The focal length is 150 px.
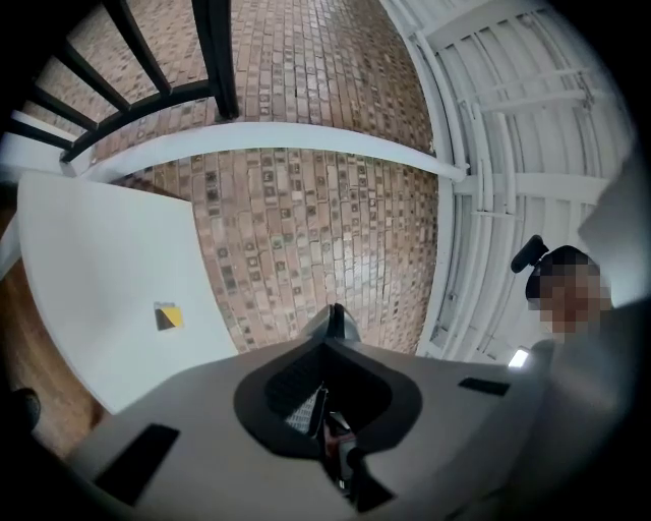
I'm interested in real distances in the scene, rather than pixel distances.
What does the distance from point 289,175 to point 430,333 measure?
2504 millimetres

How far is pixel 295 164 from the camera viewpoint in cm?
75.3

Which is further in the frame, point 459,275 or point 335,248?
point 459,275

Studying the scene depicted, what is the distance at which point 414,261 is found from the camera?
1271mm

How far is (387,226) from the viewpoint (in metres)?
1.068

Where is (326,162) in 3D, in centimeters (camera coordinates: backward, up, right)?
(-81.0, 54.6, 1.8)

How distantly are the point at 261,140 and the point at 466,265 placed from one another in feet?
8.461

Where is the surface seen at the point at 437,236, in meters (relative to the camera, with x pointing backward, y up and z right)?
(-1.348, 0.204, 1.167)

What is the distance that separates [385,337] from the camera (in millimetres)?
1365

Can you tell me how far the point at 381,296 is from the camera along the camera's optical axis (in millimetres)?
1203

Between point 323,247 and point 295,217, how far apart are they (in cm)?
24.6

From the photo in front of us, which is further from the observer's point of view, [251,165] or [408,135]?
[408,135]

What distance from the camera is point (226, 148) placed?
49.6 centimetres

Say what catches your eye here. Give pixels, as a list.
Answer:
- tag (170, 317)
- white table (103, 274)

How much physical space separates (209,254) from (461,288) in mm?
2838

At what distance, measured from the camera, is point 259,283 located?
2.694 ft

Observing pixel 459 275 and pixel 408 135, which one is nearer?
pixel 408 135

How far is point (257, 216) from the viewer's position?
745 millimetres
